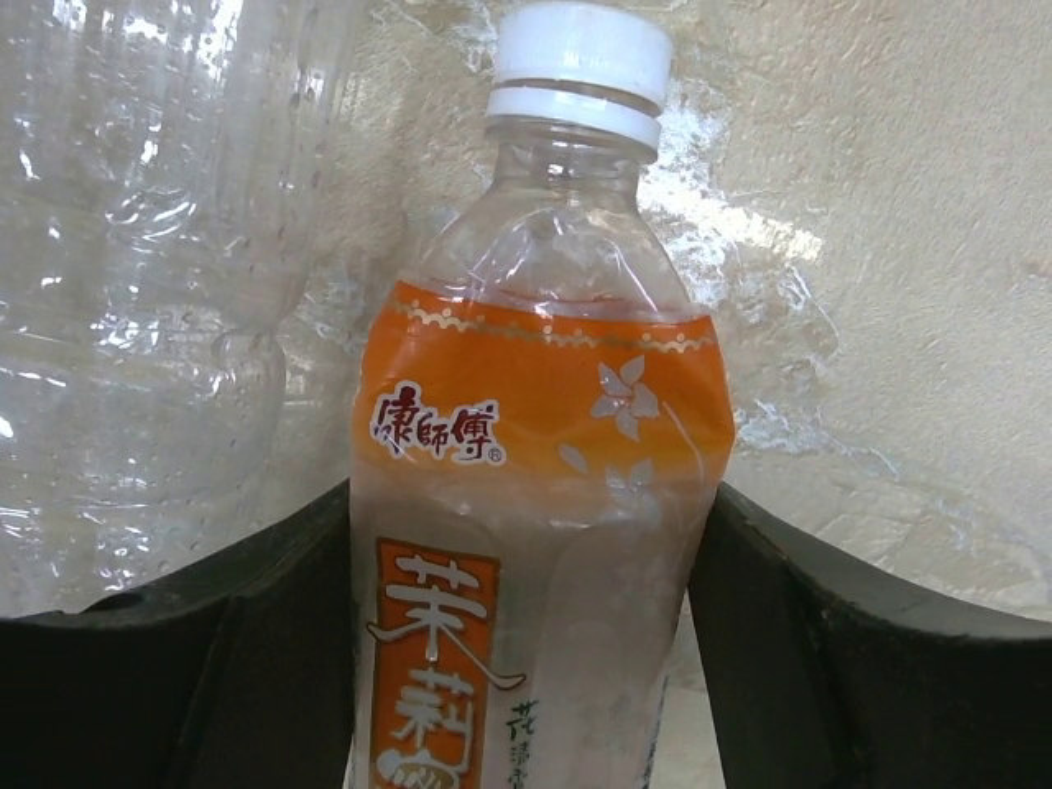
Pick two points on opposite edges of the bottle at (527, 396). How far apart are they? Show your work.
Real size ≈ 5.7 cm
Endpoints: (357, 396), (727, 396)
Apparent size = 727 - 357 = 370 px
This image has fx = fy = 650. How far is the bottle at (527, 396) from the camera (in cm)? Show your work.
Distance = focal length · real size / apparent size = 650 · 5.7 / 370 = 10.0 cm
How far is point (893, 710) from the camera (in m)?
0.057
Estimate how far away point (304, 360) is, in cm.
14.5
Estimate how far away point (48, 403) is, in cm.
14.3
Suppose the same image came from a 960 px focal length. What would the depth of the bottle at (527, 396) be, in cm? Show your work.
Distance = focal length · real size / apparent size = 960 · 5.7 / 370 = 14.8 cm
